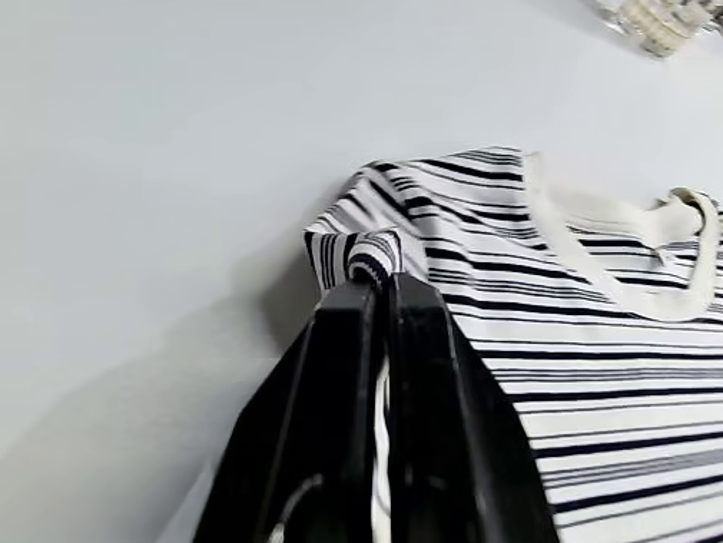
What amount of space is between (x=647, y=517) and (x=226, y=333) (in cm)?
16.2

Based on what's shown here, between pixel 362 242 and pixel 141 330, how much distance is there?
7.1 centimetres

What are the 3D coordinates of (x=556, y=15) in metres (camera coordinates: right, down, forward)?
(0.174, -0.229, 0.373)

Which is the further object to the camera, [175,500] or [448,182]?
[448,182]

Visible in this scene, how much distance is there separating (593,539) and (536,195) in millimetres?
145

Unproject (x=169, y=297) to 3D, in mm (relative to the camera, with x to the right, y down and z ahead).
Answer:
(-58, 8, 138)

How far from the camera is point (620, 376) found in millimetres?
177

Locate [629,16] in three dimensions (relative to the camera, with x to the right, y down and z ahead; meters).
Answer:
(0.273, -0.261, 0.421)

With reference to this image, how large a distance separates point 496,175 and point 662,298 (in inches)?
4.34

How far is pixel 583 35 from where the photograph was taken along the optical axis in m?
0.38

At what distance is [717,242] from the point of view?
9.94 inches

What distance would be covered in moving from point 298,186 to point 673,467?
0.620 ft

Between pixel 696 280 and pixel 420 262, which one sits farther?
pixel 696 280

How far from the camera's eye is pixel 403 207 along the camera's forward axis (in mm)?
166

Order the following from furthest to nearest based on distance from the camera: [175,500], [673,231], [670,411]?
[673,231] > [670,411] > [175,500]

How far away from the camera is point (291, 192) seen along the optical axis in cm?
17.5

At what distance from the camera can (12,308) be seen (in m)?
0.12

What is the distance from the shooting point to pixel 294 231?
0.17 metres

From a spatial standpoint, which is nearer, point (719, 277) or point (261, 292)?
point (261, 292)

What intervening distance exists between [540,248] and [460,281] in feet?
0.20

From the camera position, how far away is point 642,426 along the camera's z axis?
6.67 inches

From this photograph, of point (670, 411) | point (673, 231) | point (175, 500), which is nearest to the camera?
point (175, 500)

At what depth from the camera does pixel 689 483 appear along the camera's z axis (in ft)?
0.54
